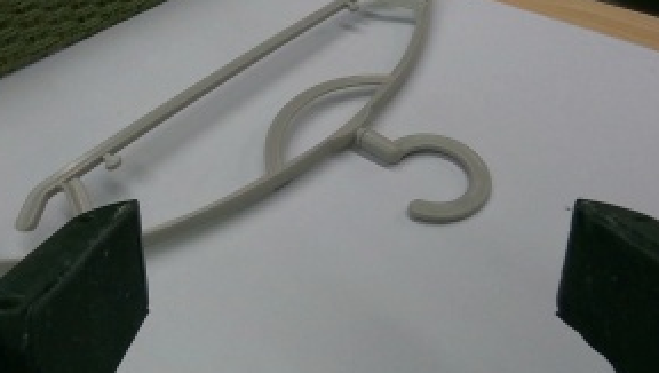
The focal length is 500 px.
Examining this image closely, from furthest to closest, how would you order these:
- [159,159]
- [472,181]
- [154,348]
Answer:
[159,159]
[472,181]
[154,348]

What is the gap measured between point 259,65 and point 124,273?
30.8 centimetres

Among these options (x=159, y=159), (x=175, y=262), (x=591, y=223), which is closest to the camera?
(x=591, y=223)

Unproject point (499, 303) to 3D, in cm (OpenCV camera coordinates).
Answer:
(7.7, 5.3, 22.9)

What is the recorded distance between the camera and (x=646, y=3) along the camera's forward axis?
1.61 meters

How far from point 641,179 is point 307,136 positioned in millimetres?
191

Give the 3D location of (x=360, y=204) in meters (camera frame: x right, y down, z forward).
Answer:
(0.017, 0.010, 0.273)

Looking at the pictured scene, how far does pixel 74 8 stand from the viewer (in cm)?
39.4

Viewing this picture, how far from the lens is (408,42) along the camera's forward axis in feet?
1.27

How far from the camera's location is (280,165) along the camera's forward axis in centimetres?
28.6

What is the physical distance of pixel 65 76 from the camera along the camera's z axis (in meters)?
0.37

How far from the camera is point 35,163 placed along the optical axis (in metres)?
0.31

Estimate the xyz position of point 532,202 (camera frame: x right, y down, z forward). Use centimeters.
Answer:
(10.8, 0.9, 27.1)

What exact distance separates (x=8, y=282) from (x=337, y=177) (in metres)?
0.23

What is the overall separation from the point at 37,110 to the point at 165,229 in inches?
6.72

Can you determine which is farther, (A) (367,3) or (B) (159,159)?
(A) (367,3)

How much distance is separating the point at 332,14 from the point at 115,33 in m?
0.19

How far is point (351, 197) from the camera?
0.28 metres

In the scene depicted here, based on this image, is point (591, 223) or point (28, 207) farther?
point (28, 207)

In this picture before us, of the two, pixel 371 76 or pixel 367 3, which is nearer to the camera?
pixel 371 76

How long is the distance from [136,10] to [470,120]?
1.005 ft

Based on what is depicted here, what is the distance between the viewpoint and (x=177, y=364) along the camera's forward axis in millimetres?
212

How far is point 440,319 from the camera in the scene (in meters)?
0.22
